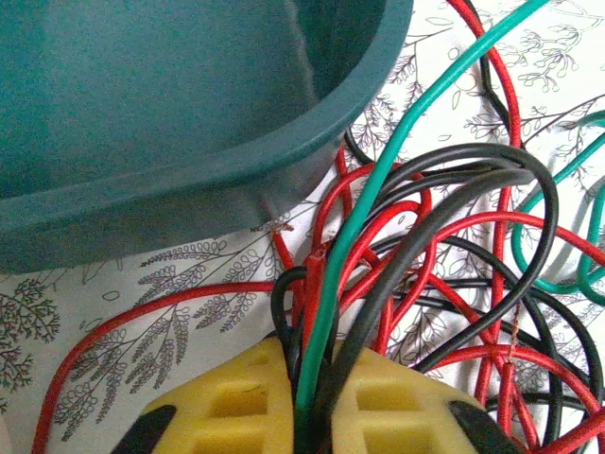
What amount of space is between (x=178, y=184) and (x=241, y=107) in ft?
0.282

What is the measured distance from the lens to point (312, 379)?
0.231 feet

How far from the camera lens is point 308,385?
0.070 metres

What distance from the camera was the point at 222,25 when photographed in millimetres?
149

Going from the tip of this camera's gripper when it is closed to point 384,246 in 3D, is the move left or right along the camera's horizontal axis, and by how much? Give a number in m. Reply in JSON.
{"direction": "right", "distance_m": 0.024}

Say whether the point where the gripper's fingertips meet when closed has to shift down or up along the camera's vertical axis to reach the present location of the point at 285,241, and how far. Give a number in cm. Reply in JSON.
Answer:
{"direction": "up", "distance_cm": 3.0}

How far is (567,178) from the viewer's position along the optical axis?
13.2cm

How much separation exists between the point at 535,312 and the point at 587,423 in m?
0.030

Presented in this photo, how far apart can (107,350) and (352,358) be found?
8.9 centimetres

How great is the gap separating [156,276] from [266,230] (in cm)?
3.9

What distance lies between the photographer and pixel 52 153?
5.22 inches

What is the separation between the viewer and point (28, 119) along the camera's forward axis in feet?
0.449

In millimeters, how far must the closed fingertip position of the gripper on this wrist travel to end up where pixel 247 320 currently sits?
32

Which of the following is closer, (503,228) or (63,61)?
(503,228)

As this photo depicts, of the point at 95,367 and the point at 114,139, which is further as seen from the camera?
the point at 114,139

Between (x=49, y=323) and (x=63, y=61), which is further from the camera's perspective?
(x=63, y=61)

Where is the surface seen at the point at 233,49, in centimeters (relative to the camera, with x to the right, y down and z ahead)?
(-2.8, -7.1, 14.5)

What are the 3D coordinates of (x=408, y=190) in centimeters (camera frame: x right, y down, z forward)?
(2.8, -1.0, 9.9)

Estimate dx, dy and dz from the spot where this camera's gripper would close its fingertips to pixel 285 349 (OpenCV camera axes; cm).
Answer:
(-0.7, -0.6, -0.7)

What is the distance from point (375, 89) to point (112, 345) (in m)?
0.108

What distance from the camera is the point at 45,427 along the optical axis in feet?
0.352

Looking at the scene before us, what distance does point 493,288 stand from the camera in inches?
4.56

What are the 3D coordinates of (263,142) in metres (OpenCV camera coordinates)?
(-0.007, -0.014, 0.062)

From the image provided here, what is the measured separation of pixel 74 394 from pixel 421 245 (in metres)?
0.114

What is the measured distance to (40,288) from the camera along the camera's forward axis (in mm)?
121
